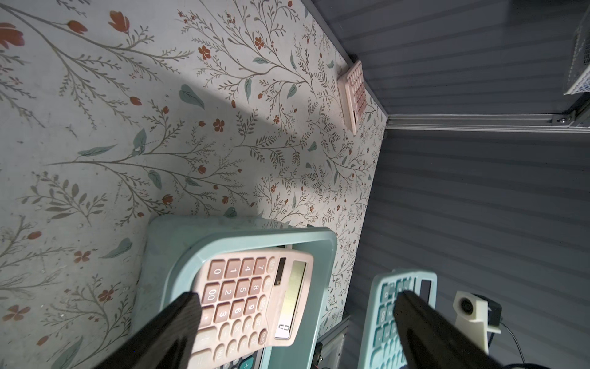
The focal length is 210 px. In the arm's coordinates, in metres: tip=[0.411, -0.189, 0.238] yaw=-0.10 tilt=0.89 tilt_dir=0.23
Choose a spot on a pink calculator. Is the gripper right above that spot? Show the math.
Pink calculator: at (256, 293)
Spot straight below the gripper: (211, 246)
Gap right in the picture: about 0.060 m
Gap up in the picture: about -0.088 m
Picture right, in the arm's axes = (cos(yaw), sin(yaw)) = (cos(-0.10), sin(-0.10)) = (0.995, -0.100)
Picture up, in the arm's axes = (-sin(yaw), cos(yaw)) = (0.100, 0.995)
Move = gap right * picture right + gap up * picture up = 0.060 * (0.995, -0.100) + (-0.088) * (0.100, 0.995) = (0.051, -0.094) m
New position = tip + move = (0.411, -0.189) + (0.051, -0.094) = (0.462, -0.283) m
Length of the move = sqrt(0.051^2 + (-0.094)^2) = 0.107 m
Lined up (within 0.02 m)? 0.107 >= 0.02, so no
